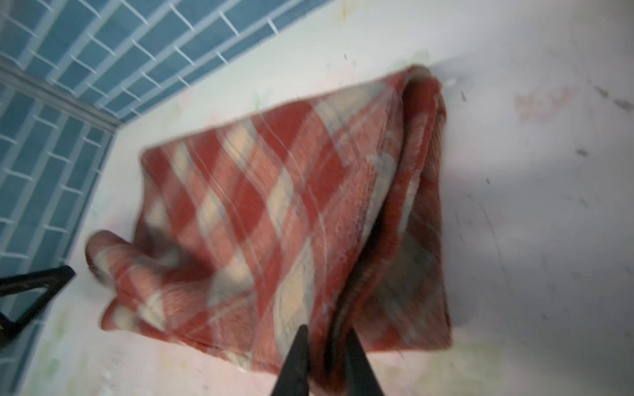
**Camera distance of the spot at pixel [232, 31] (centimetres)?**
~37.3 cm

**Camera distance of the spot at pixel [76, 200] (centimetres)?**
~55.2 cm

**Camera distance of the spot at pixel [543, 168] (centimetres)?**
~13.9 cm

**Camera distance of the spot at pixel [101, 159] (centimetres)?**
~59.8 cm

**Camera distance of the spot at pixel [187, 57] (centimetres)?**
~42.3 cm

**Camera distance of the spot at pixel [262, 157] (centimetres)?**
~21.0 cm

